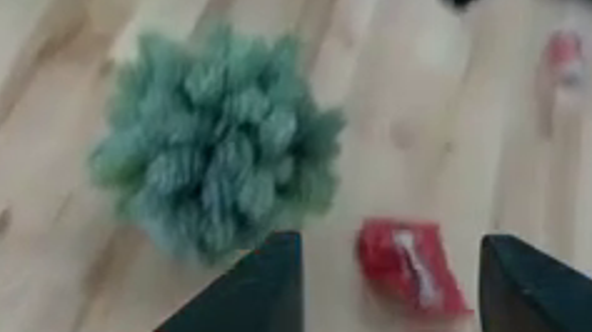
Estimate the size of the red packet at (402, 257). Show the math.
Real span ≈ 7.2 cm
Edges: (388, 221), (426, 318)
Span in the image = √((426 − 388)² + (318 − 221)²) = 104 px
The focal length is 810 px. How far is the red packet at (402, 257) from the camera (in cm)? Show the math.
Distance = focal length × real span / span in the image = 810 × 7.2 / 104 = 56.1 cm
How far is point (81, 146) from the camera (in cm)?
54.2
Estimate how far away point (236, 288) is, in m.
0.09
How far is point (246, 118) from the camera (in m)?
0.43
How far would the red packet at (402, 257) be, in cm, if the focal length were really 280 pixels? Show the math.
Distance = focal length × real span / span in the image = 280 × 7.2 / 104 = 19.4 cm
